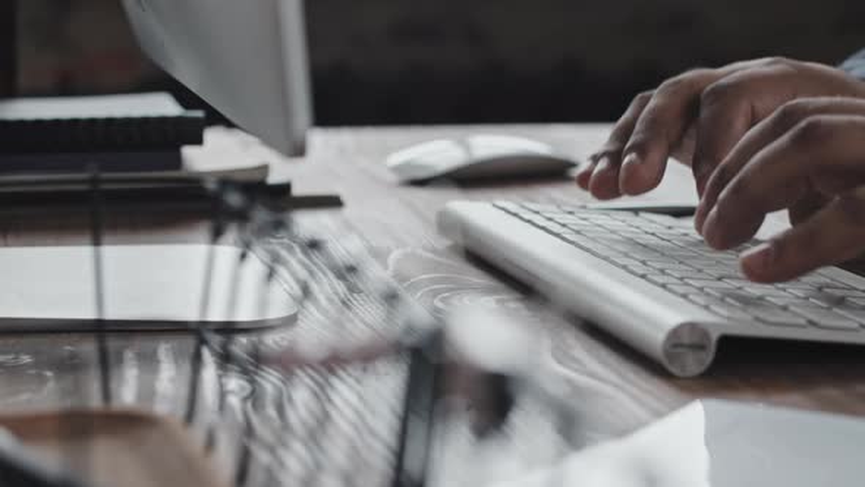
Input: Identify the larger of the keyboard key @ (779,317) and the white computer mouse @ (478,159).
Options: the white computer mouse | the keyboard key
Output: the white computer mouse
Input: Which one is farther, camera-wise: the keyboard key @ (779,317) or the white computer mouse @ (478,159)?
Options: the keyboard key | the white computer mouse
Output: the white computer mouse
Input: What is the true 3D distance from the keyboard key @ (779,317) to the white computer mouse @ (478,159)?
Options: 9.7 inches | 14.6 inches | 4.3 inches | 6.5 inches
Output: 14.6 inches
